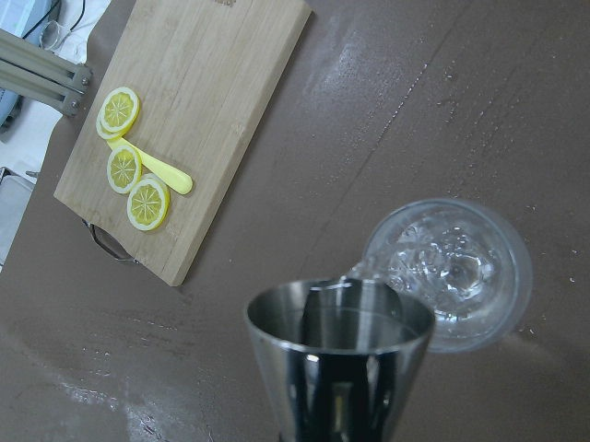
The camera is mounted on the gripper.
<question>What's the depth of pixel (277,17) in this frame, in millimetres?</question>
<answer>440 millimetres, roughly.</answer>
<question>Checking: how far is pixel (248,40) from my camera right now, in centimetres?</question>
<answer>It's roughly 45.3 centimetres from the lens.</answer>
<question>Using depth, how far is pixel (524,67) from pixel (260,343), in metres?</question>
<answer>Around 0.322 metres.</answer>
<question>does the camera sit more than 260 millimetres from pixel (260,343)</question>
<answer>No</answer>
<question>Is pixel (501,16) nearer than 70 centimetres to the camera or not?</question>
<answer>Yes</answer>
